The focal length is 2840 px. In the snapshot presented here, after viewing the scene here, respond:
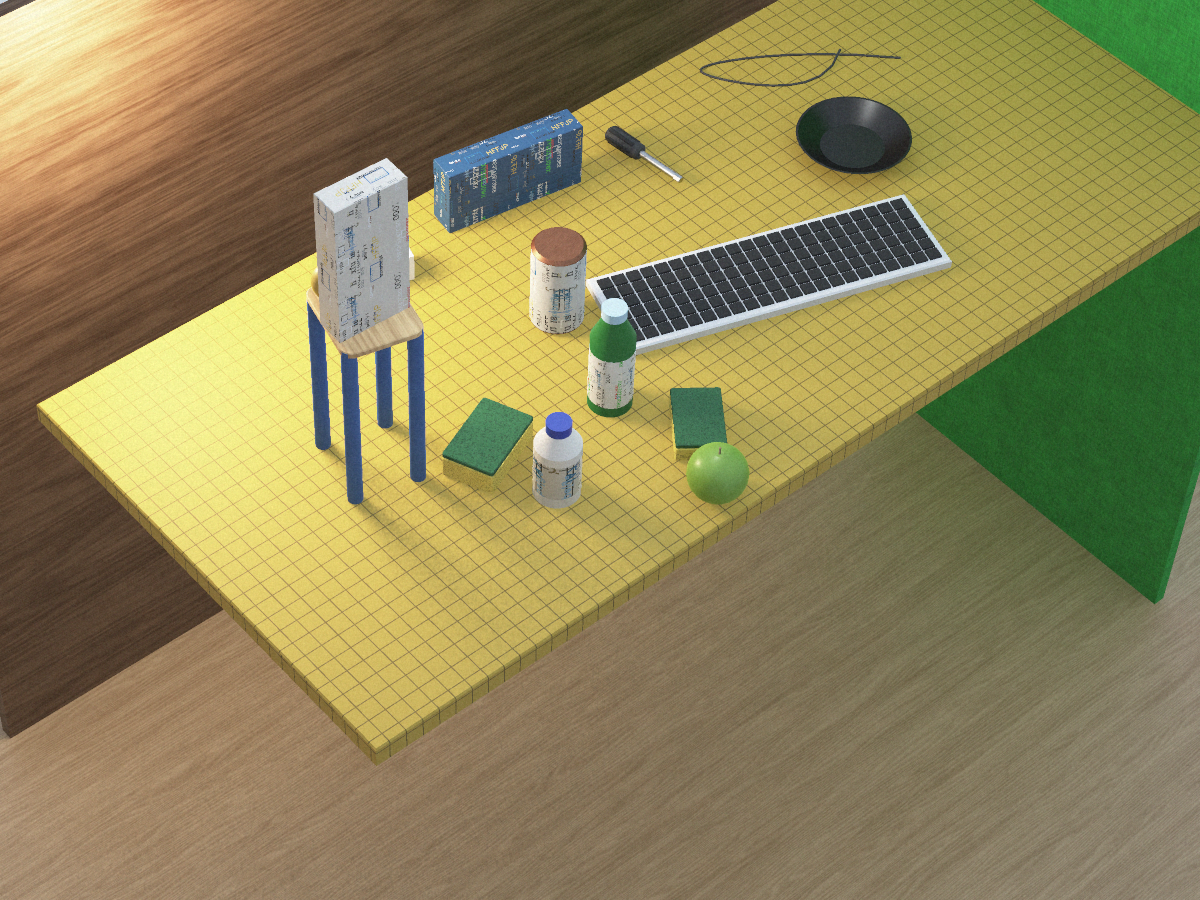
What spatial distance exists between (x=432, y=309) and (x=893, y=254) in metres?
0.573

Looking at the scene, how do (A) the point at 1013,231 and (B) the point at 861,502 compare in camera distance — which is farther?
(B) the point at 861,502

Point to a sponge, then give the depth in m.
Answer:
[695,419], 3.280 m

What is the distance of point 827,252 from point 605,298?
0.944ft

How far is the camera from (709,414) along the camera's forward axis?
3286 millimetres

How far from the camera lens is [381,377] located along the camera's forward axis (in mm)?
3228

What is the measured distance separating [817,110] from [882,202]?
18.1 centimetres

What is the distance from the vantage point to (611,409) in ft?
10.844

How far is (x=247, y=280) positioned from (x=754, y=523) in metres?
0.980

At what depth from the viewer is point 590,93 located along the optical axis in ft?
13.413

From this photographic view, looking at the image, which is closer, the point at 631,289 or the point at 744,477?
the point at 744,477

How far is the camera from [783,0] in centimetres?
384.1

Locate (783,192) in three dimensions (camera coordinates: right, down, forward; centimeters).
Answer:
(23.2, -32.5, 358.5)

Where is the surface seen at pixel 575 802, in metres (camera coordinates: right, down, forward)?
(-0.035, 0.501, 4.028)

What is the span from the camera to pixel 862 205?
11.664 feet

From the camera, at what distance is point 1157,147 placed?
12.030ft

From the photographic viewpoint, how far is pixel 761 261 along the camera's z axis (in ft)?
11.402

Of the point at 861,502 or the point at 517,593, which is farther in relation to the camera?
the point at 861,502
